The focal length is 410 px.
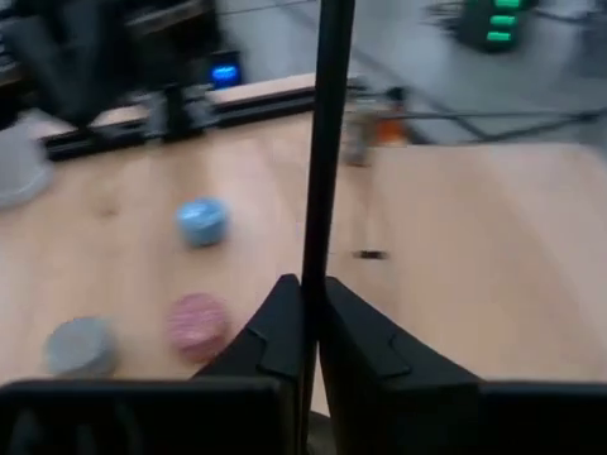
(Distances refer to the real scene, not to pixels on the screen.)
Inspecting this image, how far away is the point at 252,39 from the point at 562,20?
2.614 meters

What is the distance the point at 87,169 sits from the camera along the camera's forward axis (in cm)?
67.0

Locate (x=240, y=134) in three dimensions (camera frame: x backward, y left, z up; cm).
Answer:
(-74.6, 11.5, 17.0)

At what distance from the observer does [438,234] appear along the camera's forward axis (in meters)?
0.312

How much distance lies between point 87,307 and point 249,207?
0.244m

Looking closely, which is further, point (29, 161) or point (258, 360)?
point (29, 161)

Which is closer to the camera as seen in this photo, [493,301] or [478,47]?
[493,301]

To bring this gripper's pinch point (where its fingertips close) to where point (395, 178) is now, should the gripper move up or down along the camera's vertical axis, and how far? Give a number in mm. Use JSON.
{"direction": "up", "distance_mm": 61}

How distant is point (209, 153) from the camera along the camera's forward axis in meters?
0.701

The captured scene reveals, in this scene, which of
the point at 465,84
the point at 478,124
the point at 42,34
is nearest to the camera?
the point at 42,34

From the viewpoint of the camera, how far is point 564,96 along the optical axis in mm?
2781

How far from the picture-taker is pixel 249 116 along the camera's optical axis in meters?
0.776

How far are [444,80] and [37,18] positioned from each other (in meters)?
3.221

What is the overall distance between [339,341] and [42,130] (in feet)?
2.806

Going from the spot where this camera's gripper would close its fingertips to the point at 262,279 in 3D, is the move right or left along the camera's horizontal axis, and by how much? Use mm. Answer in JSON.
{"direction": "left", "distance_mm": 51}

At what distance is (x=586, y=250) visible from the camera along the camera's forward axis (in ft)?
0.964

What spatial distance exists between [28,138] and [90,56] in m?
0.482

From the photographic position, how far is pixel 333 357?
86 millimetres

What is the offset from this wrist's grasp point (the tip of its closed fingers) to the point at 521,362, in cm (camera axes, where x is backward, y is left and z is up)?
(-12.0, -11.5, -5.5)

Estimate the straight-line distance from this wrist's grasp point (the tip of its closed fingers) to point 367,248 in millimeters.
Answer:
410

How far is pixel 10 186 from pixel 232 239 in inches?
14.32

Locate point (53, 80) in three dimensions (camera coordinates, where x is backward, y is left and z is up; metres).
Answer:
(-0.221, 0.141, 0.083)

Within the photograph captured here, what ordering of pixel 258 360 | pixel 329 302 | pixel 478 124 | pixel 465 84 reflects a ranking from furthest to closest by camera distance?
pixel 465 84
pixel 478 124
pixel 329 302
pixel 258 360

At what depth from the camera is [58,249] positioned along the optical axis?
20.58 inches

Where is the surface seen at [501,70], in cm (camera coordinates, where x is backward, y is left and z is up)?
(-315.5, -146.8, 117.3)

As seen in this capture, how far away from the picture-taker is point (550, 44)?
3484 millimetres

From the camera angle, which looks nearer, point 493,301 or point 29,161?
point 493,301
